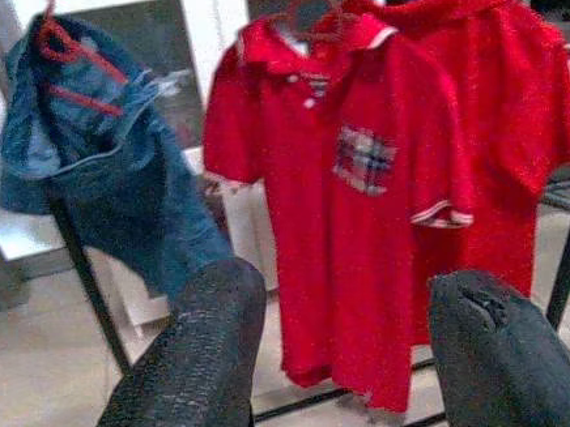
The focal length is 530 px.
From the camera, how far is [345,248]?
79.4cm

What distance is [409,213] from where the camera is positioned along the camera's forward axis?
72.4 cm

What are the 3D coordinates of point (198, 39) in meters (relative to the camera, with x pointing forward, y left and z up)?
(1.073, 0.167, 0.338)

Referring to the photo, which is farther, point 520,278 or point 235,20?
point 235,20

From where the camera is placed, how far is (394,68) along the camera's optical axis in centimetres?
65.8

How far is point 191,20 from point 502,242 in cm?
70.6

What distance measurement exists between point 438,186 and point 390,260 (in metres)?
0.145

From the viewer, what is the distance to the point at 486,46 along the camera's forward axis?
27.25 inches

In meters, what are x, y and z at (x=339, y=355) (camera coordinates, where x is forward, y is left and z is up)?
(0.866, -0.091, -0.235)

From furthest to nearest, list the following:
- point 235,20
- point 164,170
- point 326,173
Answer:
1. point 235,20
2. point 326,173
3. point 164,170

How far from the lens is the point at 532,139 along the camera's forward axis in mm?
691

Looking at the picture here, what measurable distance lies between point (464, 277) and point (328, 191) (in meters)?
0.682

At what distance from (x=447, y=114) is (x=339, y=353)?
0.426 m

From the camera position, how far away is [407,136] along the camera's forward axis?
68.4 cm

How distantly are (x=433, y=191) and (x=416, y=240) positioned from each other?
13.5 centimetres

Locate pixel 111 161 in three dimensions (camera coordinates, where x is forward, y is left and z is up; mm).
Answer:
(566, 178, 54)

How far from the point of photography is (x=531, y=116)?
2.244 ft

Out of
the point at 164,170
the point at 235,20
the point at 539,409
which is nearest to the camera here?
the point at 539,409

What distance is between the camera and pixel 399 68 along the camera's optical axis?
659mm

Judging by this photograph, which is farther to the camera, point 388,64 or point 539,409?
point 388,64

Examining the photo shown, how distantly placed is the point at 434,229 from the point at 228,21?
0.588 meters

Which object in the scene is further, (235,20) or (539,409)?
(235,20)

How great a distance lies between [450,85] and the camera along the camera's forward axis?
0.644 metres
